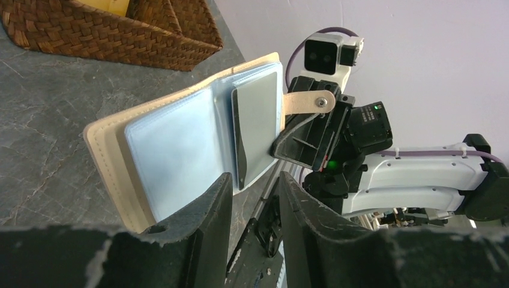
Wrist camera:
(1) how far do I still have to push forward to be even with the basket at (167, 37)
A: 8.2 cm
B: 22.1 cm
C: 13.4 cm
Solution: B
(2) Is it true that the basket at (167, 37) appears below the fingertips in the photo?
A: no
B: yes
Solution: A
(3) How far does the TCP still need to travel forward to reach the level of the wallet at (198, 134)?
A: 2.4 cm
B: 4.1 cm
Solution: A
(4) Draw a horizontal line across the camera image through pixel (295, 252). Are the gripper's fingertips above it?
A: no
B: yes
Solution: B
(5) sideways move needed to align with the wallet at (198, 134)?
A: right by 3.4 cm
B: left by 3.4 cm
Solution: B
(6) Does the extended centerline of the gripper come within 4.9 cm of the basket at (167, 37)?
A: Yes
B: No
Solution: B
